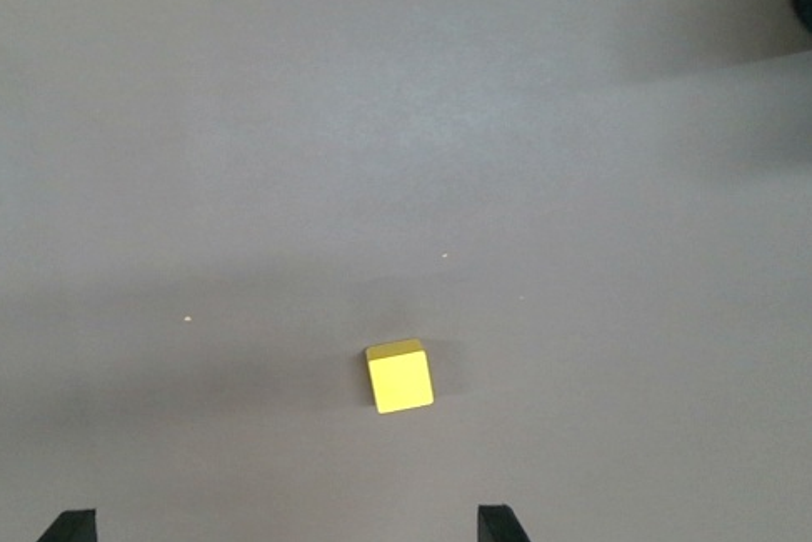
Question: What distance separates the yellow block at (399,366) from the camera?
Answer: Estimated at 22.2 in.

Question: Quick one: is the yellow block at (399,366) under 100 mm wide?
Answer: yes

